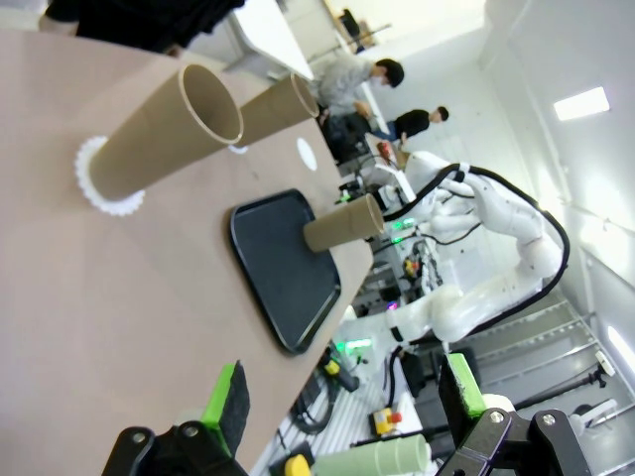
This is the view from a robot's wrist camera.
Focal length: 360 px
Estimate how far from the lens the tray at [282, 273] is. In cm, please. Answer: 63.2 cm.
So how far away from us is point [349, 313] in this picture (cm)? Answer: 120.2 cm.
Kindly provide the distance between point [349, 313] and the tray at [282, 273]. In cm, please. Answer: 62.3 cm.
Camera-to-point [172, 380] range (cm)? Answer: 34.6 cm.
If you measured from the camera, how much farther would point [534, 170] be than point [483, 441] (cm)? Answer: 410.4 cm.
How much distance separates the camera from point [340, 359] (cm)? Answer: 100.3 cm.
What distance is point [120, 51] from the camera at (cm)? Answer: 41.8 cm.
Find the depth of point [151, 364]. In cm, please. Answer: 33.0 cm.
